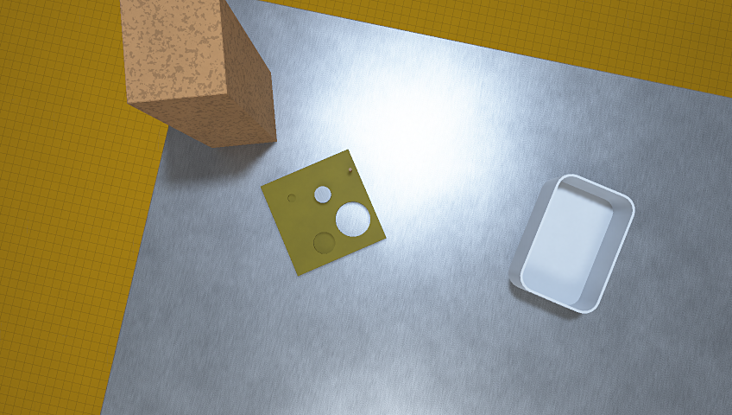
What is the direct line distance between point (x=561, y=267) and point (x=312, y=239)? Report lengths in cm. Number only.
34.8
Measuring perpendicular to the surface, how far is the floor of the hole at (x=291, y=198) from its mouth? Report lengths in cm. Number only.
0.4
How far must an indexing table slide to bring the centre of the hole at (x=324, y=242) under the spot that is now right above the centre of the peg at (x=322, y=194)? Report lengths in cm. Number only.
6.6
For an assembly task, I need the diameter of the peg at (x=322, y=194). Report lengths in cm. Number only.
2.3
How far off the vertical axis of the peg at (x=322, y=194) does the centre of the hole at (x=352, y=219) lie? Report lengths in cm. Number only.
5.3
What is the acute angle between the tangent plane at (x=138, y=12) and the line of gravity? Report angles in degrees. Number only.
90
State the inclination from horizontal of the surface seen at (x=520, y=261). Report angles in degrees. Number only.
89
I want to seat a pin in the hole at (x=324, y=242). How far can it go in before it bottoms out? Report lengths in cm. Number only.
0.5
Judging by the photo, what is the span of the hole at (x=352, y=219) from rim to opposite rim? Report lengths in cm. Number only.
4.9
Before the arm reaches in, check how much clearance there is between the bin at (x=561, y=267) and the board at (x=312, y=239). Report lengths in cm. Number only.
17.6
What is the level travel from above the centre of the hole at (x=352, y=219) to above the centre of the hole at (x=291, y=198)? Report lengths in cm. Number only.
9.0
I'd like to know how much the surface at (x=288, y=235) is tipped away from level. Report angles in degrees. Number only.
0
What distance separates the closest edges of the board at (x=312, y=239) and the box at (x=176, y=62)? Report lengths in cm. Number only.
5.1
